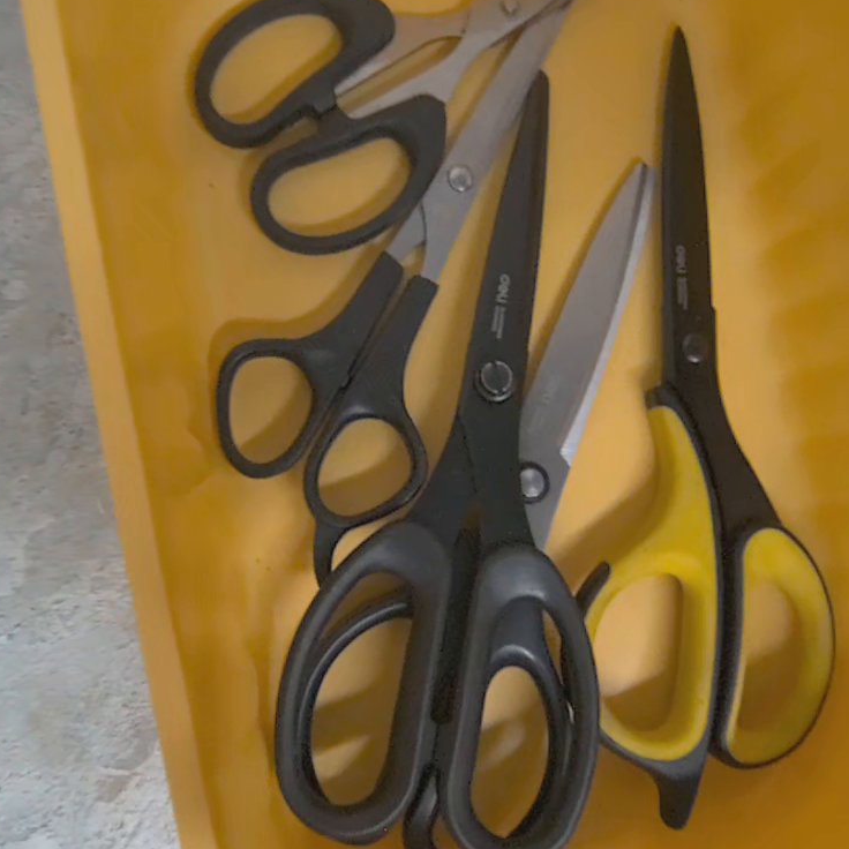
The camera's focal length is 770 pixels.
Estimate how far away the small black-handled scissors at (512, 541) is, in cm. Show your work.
Actual size: about 14.2 cm
Opposite edges: (395, 827), (646, 218)
Size in pixels = sqrt((646 - 395)^2 + (827 - 218)^2) = 659 px
Depth = focal length * actual size / size in pixels = 770 * 14.2 / 659 = 16.6 cm
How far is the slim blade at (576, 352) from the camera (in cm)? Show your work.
Actual size: about 8.2 cm
Opposite edges: (526, 498), (642, 164)
Size in pixels = sqrt((642 - 526)^2 + (498 - 164)^2) = 354 px
Depth = focal length * actual size / size in pixels = 770 * 8.2 / 354 = 17.8 cm
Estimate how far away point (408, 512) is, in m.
0.176
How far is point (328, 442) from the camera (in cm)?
17.9
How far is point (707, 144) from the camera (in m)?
0.192
